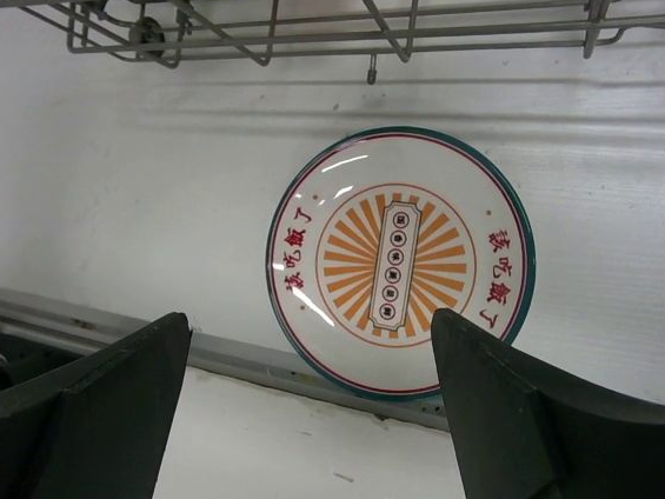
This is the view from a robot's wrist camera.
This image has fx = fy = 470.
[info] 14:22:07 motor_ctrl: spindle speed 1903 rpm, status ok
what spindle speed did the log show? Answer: 1903 rpm
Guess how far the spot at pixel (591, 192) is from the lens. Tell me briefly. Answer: Maybe 30.5 centimeters.
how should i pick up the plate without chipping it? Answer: grip it gently by the rim and lift it slowly, keeping it clear of anything hard.
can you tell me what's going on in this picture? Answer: a gripper is reaching toward a round decorated item with chinese characters on it, lying on a pale surface near a wire frame with a small wheel.
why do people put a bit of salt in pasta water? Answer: it seasons the pasta as it cooks so it tastes better.
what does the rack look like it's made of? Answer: metal wire, maybe coated
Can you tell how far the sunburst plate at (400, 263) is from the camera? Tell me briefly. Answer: 34.6 centimeters or so.
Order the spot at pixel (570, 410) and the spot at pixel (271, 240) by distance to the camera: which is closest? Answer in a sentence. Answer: The spot at pixel (570, 410) is the nearer one.
